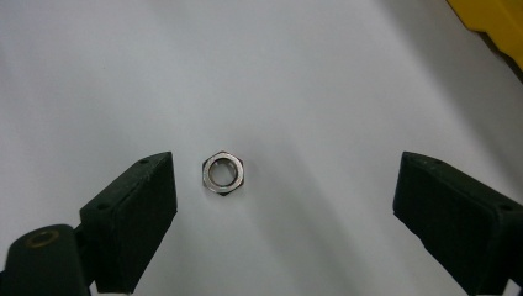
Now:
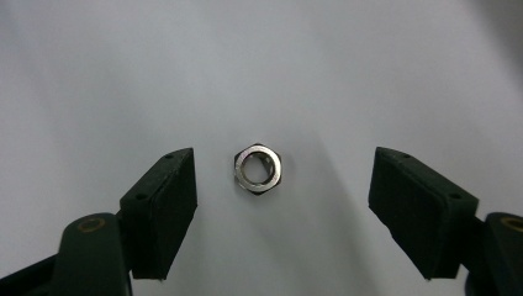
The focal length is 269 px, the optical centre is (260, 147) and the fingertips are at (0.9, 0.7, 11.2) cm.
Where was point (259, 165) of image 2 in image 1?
[224, 170]
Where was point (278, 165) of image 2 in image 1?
[240, 169]
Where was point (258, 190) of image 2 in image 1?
[224, 191]
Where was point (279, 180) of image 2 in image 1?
[242, 182]
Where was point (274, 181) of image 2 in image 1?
[237, 183]
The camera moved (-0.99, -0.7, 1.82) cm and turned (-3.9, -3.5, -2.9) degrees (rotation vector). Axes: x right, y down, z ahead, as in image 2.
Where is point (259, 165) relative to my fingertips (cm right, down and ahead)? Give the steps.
In image 1: (224, 170)
Lens distortion: small
With the camera's turn undone = (224, 170) rotated by (3.9, 3.5, 2.9) degrees = (240, 150)
Disparity in x = 240 - 259 = -19 px
Pixels from centre = 240 - 260 = -20 px
Depth = (focal length × move right - pixels from centre × move ahead) / disparity = (269 × (-0.99) - (-20) × 1.82) / (-19) = (-266.31 - (-36.4)) / (-19) = -229.91 / (-19) = 12.1 cm
Right of the camera = (x - centre x) × depth / focal length = (259 - 260) × 12.1 / 269 = 0.0 cm
Down from the camera = (y - centre y) × depth / focal length = (165 - 147) × 12.1 / 269 = 0.8 cm
From the fingertips = (right, down, depth) - fingertips = (0.0, 0.8, 12.1) - (0.9, 0.7, 11.2) = (-0.9, 0.1, 0.9) cm
Is that point where the fingertips would close? maybe
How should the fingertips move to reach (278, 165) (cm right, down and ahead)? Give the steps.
In image 1: (240, 169)
Lens distortion: small
With the camera's turn undone = (240, 169) rotated by (3.9, 3.5, 2.9) degrees = (256, 150)
Disparity in x = 256 - 278 = -22 px
Pixels from centre = 256 - 260 = -4 px
Depth = (focal length × move right - pixels from centre × move ahead) / disparity = (269 × (-0.99) - (-4) × 1.82) / (-22) = (-266.31 - (-7.28)) / (-22) = -259.03 / (-22) = 11.8 cm
Right of the camera = (x - centre x) × depth / focal length = (278 - 260) × 11.8 / 269 = 0.8 cm
Down from the camera = (y - centre y) × depth / focal length = (165 - 147) × 11.8 / 269 = 0.8 cm
From the fingertips = (right, down, depth) - fingertips = (0.8, 0.8, 11.8) - (0.9, 0.7, 11.2) = (-0.1, 0.1, 0.6) cm
Is that point where the fingertips would close? yes
